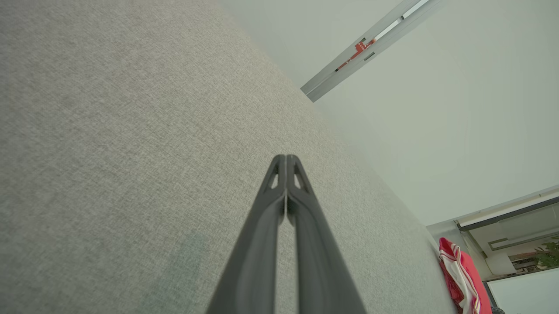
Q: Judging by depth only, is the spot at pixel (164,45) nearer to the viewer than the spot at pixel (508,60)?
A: yes
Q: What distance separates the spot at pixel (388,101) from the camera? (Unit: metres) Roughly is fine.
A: 0.74
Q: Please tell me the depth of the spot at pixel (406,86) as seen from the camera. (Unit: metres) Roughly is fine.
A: 0.70
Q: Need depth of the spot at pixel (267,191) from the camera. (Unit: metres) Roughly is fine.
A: 0.08
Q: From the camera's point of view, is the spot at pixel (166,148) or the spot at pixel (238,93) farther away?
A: spot at pixel (238,93)
